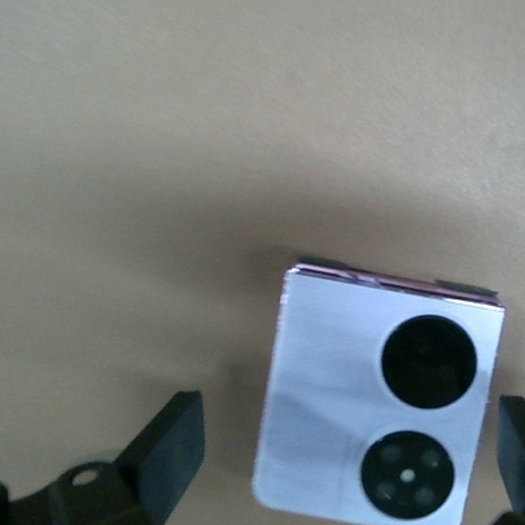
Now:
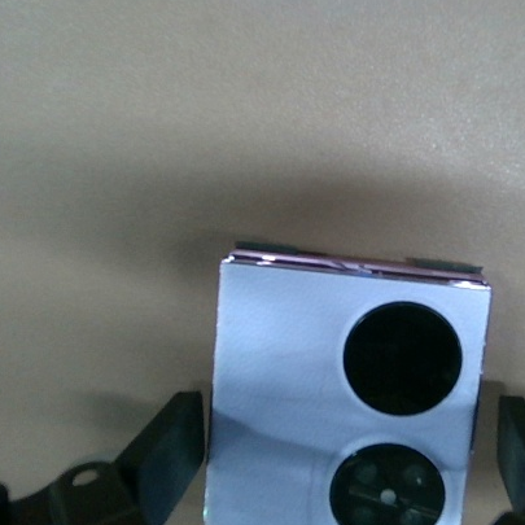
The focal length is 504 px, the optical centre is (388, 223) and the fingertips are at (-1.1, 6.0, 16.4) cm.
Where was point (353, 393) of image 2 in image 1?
[386, 387]
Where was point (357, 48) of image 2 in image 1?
[408, 106]
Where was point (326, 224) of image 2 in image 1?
[370, 246]
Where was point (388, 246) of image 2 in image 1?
[420, 268]
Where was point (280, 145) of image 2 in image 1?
[339, 179]
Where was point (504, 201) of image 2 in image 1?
[519, 239]
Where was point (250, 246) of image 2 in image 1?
[311, 261]
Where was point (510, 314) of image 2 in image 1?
[518, 332]
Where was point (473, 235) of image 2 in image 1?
[491, 264]
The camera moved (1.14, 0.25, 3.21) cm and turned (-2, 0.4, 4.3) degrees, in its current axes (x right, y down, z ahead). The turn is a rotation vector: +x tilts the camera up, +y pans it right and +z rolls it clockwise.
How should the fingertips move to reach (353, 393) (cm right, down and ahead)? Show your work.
Match in image 1: (386, 387)
Lens distortion: small
With the camera's turn undone = (386, 387) rotated by (2, -0.4, -4.3) degrees = (394, 368)
Shift in x = 394 - 353 = 41 px
Pixels from centre = 394 - 388 = 6 px
Depth = (focal length · move right - pixels from centre · move ahead) / shift = (504 · 1.14 - 6 · 3.21) / 41 = (574.56 - 19.26) / 41 = 555.3 / 41 = 13.5 cm
Right of the camera = (x - centre x) · depth / focal length = (353 - 388) · 13.5 / 504 = -0.9 cm
Down from the camera = (y - centre y) · depth / focal length = (393 - 223) · 13.5 / 504 = 4.6 cm
Offset = (right, down, depth) - fingertips = (-0.9, 4.6, 13.5) - (-1.1, 6.0, 16.4) = (0.2, -1.4, -2.9) cm
Would closing now pinch that exact spot? maybe
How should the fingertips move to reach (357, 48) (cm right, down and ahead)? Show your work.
Match in image 1: (408, 106)
Lens distortion: small
With the camera's turn undone = (408, 106) rotated by (2, -0.4, -4.3) degrees = (395, 86)
Shift in x = 395 - 357 = 38 px
Pixels from centre = 395 - 388 = 7 px
Depth = (focal length · move right - pixels from centre · move ahead) / shift = (504 · 1.14 - 7 · 3.21) / 38 = (574.56 - 22.47) / 38 = 552.09 / 38 = 14.5 cm
Right of the camera = (x - centre x) · depth / focal length = (357 - 388) · 14.5 / 504 = -0.9 cm
Down from the camera = (y - centre y) · depth / focal length = (48 - 223) · 14.5 / 504 = -5.0 cm
Offset = (right, down, depth) - fingertips = (-0.9, -5.0, 14.5) - (-1.1, 6.0, 16.4) = (0.2, -11.0, -1.9) cm
Would closing now pinch that exact spot? no
